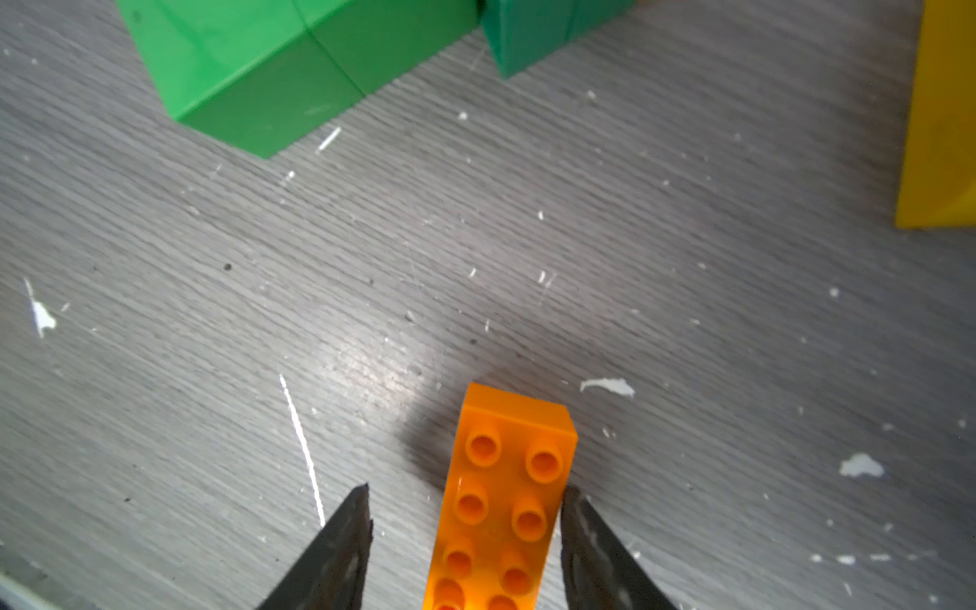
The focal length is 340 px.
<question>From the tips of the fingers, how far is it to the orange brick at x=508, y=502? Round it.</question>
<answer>0.02 m</answer>
